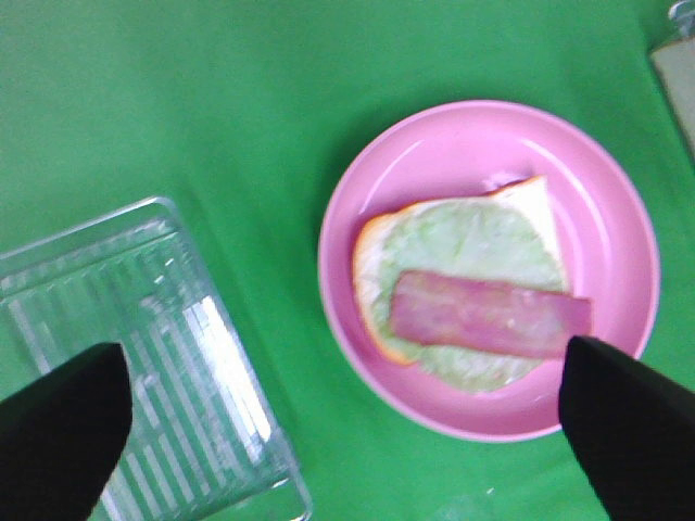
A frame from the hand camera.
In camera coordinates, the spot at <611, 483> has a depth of 10.3 cm.
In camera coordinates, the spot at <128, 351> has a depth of 33.3 cm.
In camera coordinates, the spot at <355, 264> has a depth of 32.6 cm.
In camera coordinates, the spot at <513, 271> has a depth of 33.1 cm.
